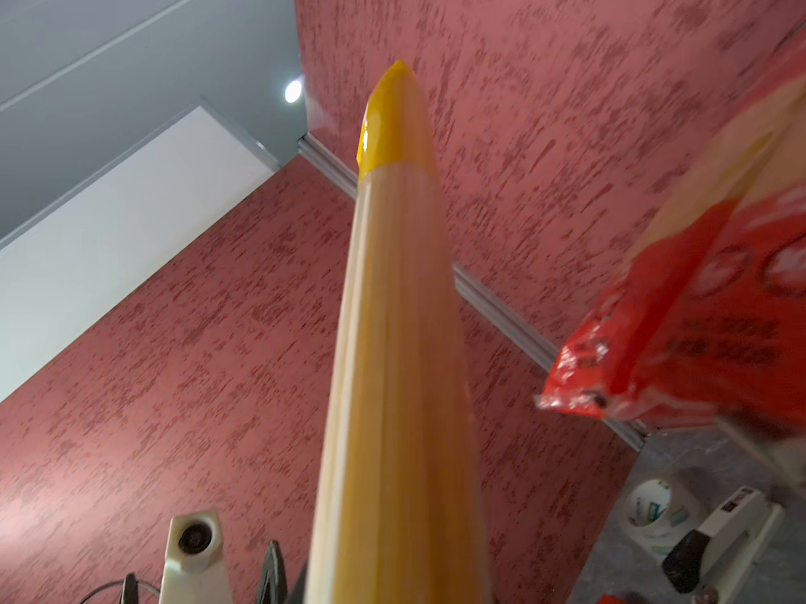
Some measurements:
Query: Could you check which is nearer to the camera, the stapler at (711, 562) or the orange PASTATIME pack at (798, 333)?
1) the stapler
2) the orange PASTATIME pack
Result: 2
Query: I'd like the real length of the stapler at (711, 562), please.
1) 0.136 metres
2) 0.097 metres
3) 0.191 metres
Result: 1
